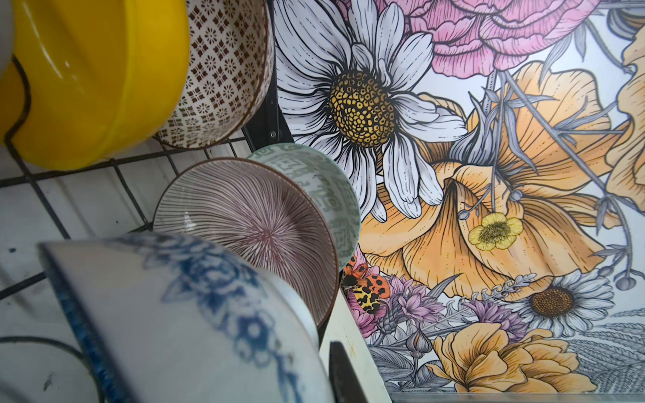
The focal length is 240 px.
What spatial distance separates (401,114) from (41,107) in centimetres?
33.7

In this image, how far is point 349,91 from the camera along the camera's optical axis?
1.135 ft

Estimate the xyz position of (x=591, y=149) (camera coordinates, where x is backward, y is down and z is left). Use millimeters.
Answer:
(-310, -57, -317)

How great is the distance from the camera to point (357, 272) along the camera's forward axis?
1.475 ft

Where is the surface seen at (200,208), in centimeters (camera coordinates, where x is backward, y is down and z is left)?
(-15.5, 0.4, 8.0)

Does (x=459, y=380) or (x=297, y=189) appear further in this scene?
(x=459, y=380)

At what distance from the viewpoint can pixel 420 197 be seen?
374 mm

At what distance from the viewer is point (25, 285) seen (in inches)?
3.84

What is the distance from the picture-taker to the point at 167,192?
0.13 m

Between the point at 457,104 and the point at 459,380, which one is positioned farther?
the point at 459,380

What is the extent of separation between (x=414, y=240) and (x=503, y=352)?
0.26 metres

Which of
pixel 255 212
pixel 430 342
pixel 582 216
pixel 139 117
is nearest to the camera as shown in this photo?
pixel 139 117

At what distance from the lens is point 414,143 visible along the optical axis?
0.35 m

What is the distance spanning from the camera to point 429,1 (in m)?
0.30

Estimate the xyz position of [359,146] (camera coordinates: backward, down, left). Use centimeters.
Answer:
(-36.8, -7.4, -5.3)

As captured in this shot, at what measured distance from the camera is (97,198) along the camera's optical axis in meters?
0.13

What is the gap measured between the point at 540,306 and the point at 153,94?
53.7cm

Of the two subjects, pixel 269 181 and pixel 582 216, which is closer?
pixel 269 181

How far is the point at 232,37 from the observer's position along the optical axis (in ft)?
0.61

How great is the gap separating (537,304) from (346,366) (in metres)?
0.47

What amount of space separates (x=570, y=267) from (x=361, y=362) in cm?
33.6

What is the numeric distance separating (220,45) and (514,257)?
1.471 ft

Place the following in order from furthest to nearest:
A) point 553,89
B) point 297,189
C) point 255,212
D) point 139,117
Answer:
point 553,89 → point 255,212 → point 297,189 → point 139,117
